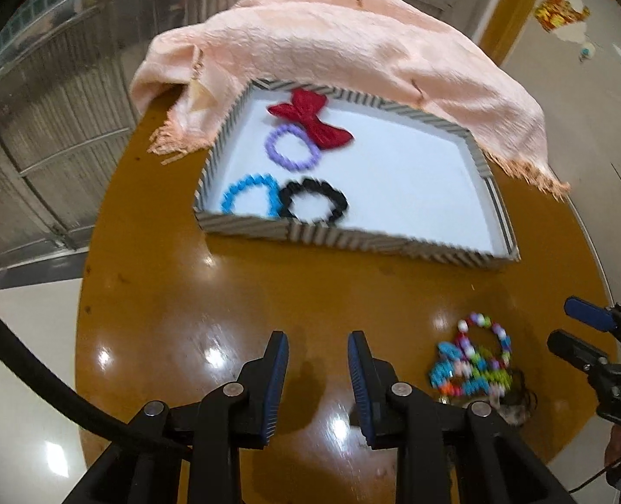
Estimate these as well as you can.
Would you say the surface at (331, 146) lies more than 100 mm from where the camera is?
Yes

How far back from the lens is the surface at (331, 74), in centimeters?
32.4

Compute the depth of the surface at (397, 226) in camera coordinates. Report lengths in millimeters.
258

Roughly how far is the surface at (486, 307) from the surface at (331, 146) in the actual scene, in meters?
0.247

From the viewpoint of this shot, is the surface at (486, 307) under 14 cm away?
No

